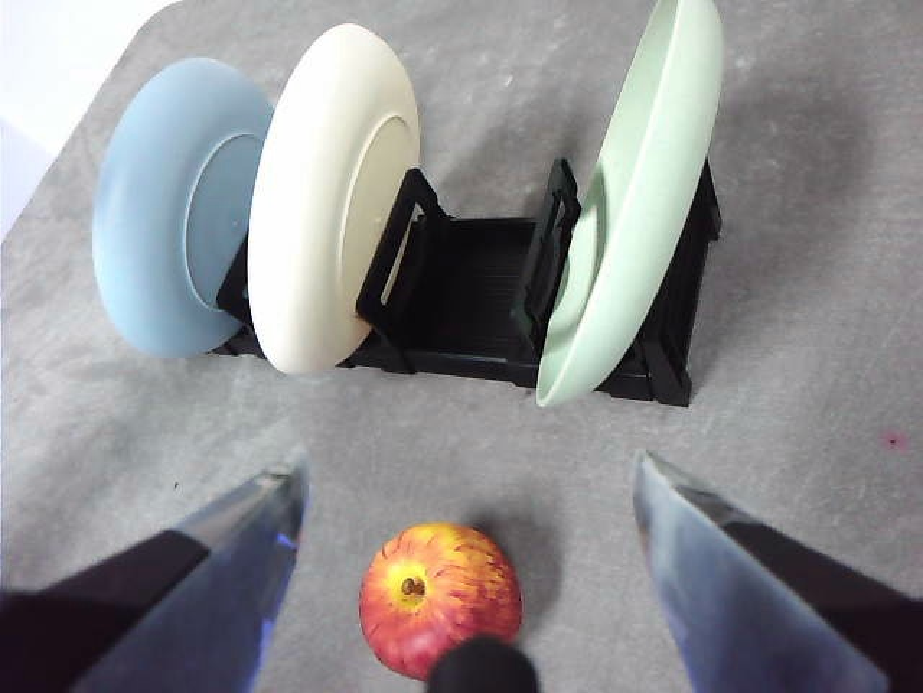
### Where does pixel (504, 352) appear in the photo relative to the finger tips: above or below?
Pixel (504, 352) appears above the finger tips in the photo.

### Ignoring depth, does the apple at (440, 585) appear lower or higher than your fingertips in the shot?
In the shot, the apple at (440, 585) appears lower than the fingertips.

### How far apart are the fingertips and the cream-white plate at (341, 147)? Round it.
22 centimeters in a straight line.

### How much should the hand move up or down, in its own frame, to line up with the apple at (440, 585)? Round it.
In the gripper's frame, the vertical correction needed to align with the apple at (440, 585) is 13 centimeters down.

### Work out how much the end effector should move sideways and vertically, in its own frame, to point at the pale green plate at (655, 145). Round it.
You'd move 6 centimeters to the right and 6 centimeters up.

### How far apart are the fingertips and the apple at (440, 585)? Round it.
17 centimeters in a straight line.

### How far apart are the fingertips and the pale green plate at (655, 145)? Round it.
14 centimeters in a straight line.

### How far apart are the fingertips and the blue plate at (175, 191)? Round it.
33 centimeters in a straight line.

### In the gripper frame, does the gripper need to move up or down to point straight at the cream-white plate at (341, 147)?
The gripper should go up.

